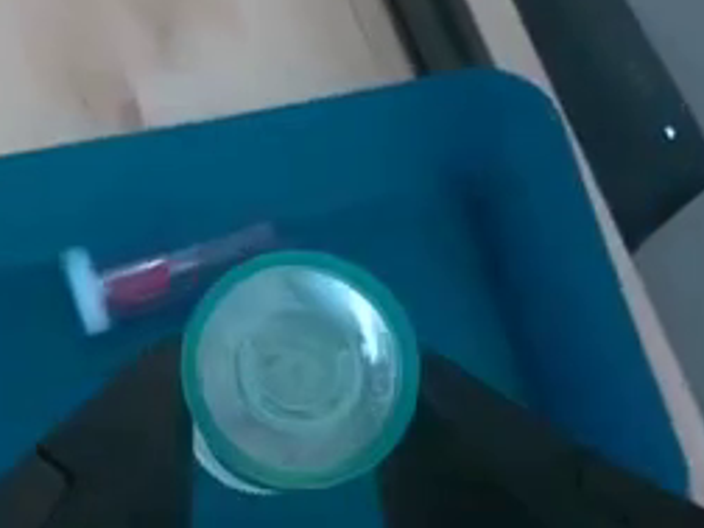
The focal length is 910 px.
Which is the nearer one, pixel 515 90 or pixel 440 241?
pixel 515 90

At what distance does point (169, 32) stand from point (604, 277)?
0.543ft

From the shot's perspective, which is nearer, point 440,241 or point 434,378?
point 434,378

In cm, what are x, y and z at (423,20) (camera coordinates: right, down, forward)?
(2.3, -8.3, 31.2)

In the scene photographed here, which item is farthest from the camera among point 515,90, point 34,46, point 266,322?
point 34,46

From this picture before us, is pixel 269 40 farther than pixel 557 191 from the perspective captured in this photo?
Yes

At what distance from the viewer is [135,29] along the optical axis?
0.306 metres

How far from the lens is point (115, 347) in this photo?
0.274 meters

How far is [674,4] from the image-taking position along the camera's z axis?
4.486ft

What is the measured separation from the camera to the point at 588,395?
262 mm

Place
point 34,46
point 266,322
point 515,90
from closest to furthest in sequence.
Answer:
point 266,322, point 515,90, point 34,46

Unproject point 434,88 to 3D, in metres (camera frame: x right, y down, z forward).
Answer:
(0.021, -0.047, 0.249)

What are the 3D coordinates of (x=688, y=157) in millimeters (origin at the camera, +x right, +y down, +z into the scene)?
(252, -83, 742)

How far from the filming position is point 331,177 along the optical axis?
0.922ft

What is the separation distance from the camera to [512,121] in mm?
262

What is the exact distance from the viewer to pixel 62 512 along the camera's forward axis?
0.205ft

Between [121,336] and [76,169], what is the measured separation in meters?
0.067

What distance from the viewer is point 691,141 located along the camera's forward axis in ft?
2.449

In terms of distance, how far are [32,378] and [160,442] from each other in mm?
209

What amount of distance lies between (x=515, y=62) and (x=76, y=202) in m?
0.163

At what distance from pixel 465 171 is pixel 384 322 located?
21.1 cm

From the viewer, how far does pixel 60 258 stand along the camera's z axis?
0.911 ft

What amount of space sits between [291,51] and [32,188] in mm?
119
